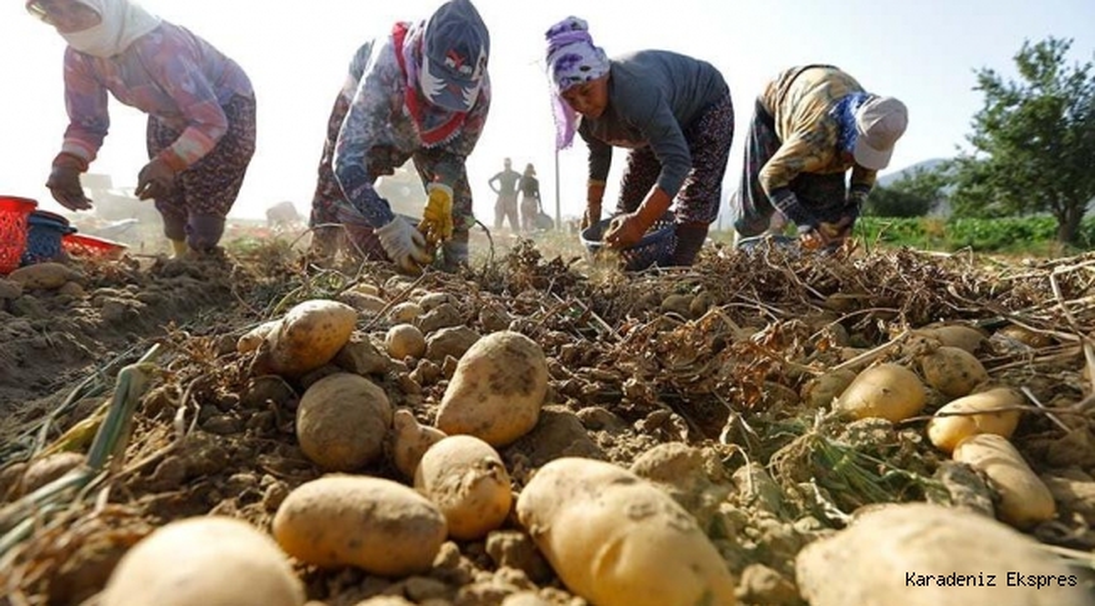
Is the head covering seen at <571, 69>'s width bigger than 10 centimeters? Yes
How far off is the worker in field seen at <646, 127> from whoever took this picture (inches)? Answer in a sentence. The range from the camera to the worker in field seen at <646, 127> is 102.1 inches.
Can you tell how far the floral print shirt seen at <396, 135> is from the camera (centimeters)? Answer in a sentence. Looking through the camera, the floral print shirt seen at <396, 135> is about 277.2 centimeters away.
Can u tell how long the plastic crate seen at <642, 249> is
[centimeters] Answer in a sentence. End to end, the plastic crate seen at <642, 249> spans about 36.2 centimeters.
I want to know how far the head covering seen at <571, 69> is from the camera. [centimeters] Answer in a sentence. The estimated depth of the head covering seen at <571, 69> from the camera is 249.8 centimeters.
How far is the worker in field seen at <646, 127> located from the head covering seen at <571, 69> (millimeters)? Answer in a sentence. Measured point to point, the worker in field seen at <646, 127> and the head covering seen at <571, 69> are 330 millimeters apart.
